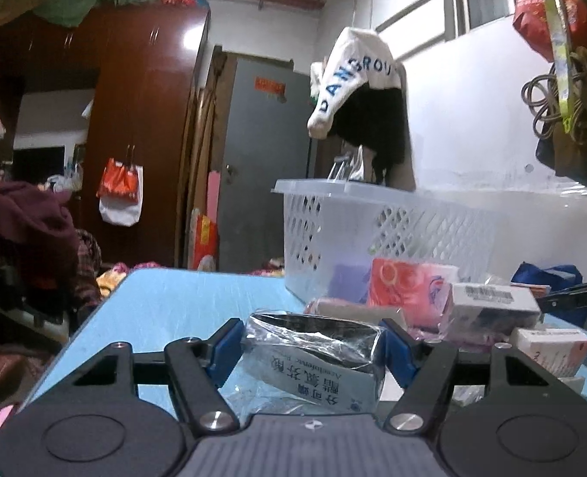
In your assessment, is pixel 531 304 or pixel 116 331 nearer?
pixel 531 304

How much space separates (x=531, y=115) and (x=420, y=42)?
0.811 metres

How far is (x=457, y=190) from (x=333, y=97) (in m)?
0.623

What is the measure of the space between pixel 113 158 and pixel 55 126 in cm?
100.7

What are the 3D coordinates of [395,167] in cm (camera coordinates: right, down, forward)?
(50.1, -35.4, 151.3)

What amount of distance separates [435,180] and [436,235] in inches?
41.51

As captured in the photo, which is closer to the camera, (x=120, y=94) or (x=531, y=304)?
(x=531, y=304)

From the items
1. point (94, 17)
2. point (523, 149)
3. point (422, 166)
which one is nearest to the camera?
point (523, 149)

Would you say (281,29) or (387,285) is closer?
(387,285)

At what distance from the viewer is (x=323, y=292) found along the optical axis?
1.027 feet

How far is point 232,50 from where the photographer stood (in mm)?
2689

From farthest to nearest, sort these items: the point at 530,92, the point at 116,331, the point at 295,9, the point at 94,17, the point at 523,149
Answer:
the point at 295,9
the point at 94,17
the point at 523,149
the point at 530,92
the point at 116,331

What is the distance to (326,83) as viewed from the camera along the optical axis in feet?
4.176

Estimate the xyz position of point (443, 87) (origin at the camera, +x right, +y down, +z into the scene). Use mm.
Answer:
(631, -659, 1167)

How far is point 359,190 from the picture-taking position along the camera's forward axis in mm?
269

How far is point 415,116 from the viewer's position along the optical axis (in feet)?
4.491

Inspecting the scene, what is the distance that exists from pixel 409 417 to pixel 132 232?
2.468m

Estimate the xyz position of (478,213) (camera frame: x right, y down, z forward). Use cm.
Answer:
(20.9, -3.0, 32.2)

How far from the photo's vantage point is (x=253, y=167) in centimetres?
272.4

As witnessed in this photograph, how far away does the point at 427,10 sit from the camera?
1216 millimetres

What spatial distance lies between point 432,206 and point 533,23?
0.759 meters

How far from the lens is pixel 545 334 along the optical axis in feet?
0.517

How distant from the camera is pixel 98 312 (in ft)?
0.782
